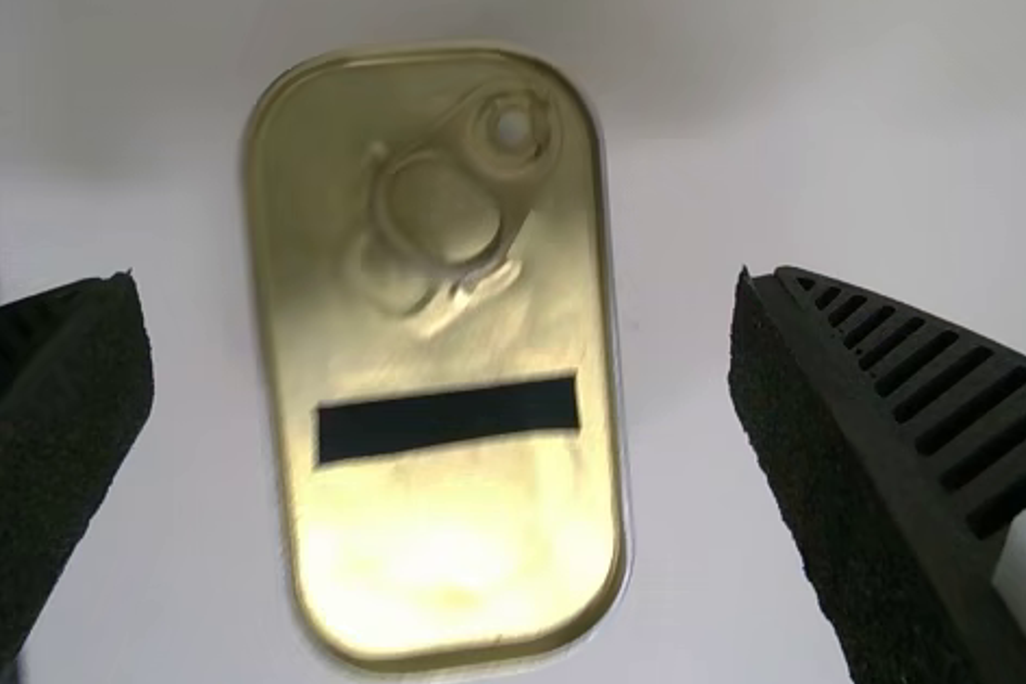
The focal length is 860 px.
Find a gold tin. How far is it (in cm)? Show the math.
Pixel: (424, 179)
Opposite edges: (413, 48), (464, 664)
Size in the image = sqrt((464 - 413)**2 + (664 - 48)**2) = 618 px
True size ~ 13.2 cm
Distance = focal length * true size / size in the image = 860 * 13.2 / 618 = 18.4 cm
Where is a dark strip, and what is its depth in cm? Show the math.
Pixel: (409, 422)
Opposite edges: (319, 435), (574, 405)
Size in the image = sqrt((574 - 319)**2 + (435 - 405)**2) = 257 px
True size ~ 5.4 cm
Distance = focal length * true size / size in the image = 860 * 5.4 / 257 = 18.1 cm
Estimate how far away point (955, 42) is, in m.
0.192
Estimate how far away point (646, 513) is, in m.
0.190
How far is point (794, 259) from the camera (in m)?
0.190
